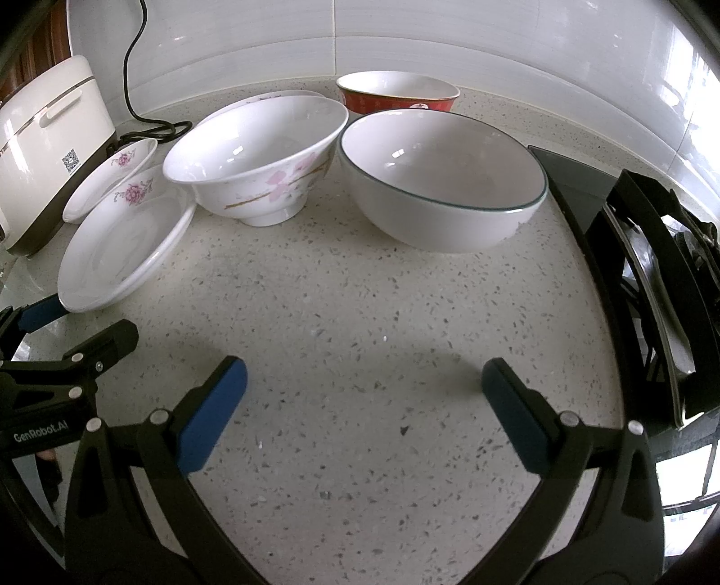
Prompt: If I drew a straight line from the spot at pixel column 531, row 236 to the spot at pixel column 328, row 444, how long would it be (centimeters)? Just the number.
Response: 17.6

Prompt: What's the camera-distance offset of the spot at pixel column 546, row 200 beyond the spot at pixel column 398, row 164 (centimeters)? Just the number.
Response: 3.2

Prompt: From the camera, how far is the spot at pixel column 328, row 444 (centimeters)? Just the number.
Response: 9.4

Prompt: how far apart the spot at pixel column 199, row 246 and the spot at pixel column 306, row 382
I need it in centimeters. Just the number.
Response: 11.5

Prompt: Along the viewing direction, how far away is the spot at pixel column 306, row 382 (centimeters)? Just the number.
Response: 10.9

